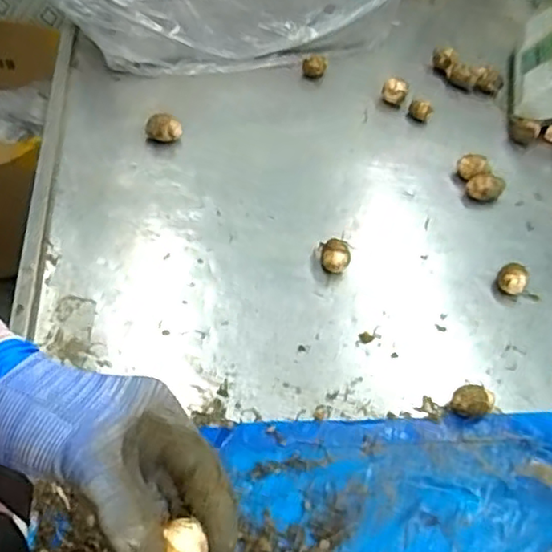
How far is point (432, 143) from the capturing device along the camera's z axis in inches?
36.55

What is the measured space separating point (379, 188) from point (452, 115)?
0.704ft

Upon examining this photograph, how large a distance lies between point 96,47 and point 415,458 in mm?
718

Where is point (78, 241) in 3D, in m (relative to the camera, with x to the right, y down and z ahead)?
(-0.237, -0.041, 0.729)

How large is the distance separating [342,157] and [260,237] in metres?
0.20

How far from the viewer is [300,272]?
76.4 cm

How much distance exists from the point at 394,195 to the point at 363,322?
0.21 m

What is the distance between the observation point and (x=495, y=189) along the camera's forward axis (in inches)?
33.69

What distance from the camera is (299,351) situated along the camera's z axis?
2.290ft

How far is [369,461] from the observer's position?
2.097ft

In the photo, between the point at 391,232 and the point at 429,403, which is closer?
the point at 429,403

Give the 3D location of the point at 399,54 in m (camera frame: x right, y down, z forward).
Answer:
(0.199, -0.363, 1.030)

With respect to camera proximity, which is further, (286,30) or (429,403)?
(286,30)

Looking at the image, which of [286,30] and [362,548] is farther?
[286,30]

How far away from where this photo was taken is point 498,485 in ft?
2.12

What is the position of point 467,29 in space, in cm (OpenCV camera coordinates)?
(34.8, -45.4, 116.5)

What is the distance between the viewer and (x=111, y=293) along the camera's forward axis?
0.70 metres

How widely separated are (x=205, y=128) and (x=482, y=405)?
521mm

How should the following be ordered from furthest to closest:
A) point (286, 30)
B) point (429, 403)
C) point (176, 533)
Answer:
point (286, 30), point (429, 403), point (176, 533)

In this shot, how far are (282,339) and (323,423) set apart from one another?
10.1 centimetres

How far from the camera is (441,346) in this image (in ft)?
2.40

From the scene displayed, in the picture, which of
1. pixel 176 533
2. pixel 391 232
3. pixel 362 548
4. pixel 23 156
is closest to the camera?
pixel 176 533

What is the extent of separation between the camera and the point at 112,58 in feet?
2.94
